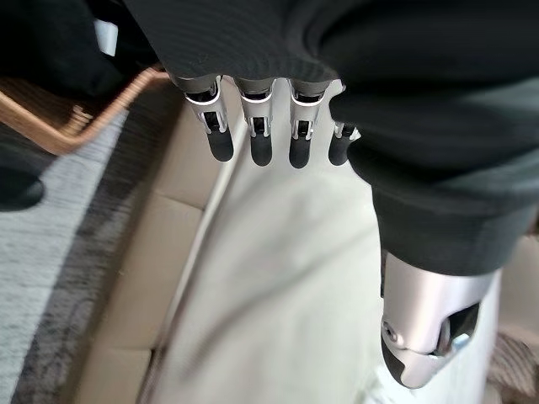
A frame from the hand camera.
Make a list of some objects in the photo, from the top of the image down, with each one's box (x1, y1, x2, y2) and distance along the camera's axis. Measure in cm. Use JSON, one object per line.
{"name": "brown wicker basket", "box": [0, 67, 169, 155], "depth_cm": 38.0}
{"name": "gray rug", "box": [0, 85, 180, 404], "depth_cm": 48.5}

